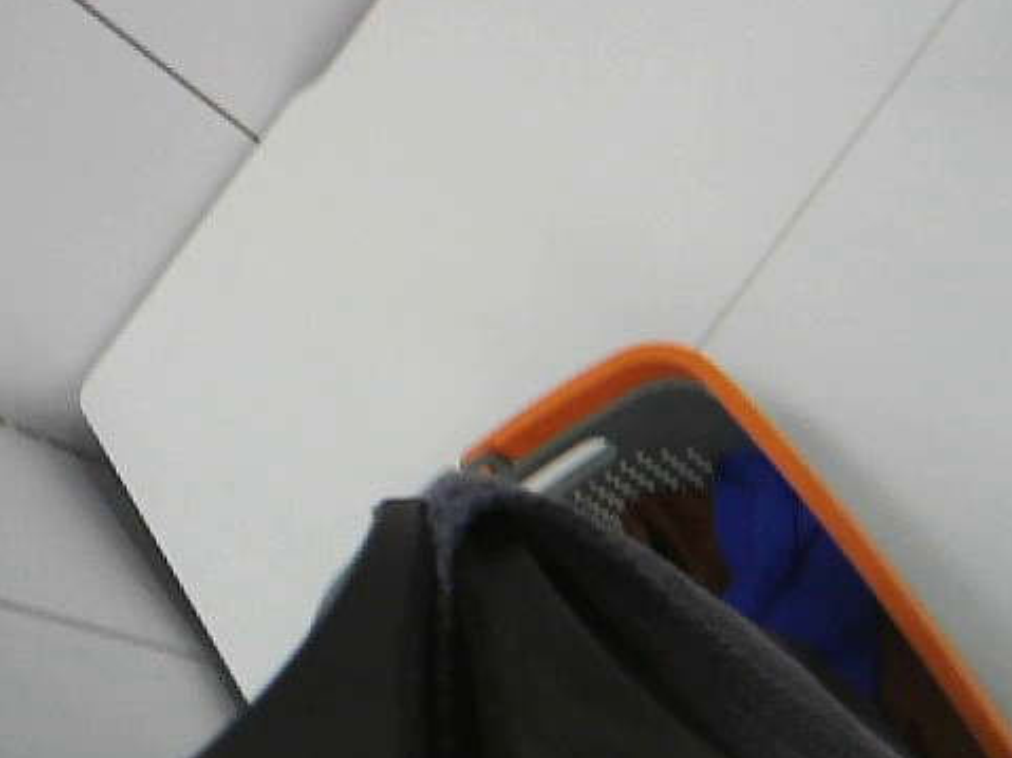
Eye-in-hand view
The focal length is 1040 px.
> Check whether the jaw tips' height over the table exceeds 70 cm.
nope
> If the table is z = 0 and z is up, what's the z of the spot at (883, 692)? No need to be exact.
6 cm
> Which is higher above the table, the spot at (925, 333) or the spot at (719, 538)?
the spot at (719, 538)
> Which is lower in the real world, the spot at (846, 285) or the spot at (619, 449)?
the spot at (846, 285)
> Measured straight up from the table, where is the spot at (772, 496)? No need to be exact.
10 cm
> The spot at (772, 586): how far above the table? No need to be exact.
8 cm
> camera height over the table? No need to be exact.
60 cm
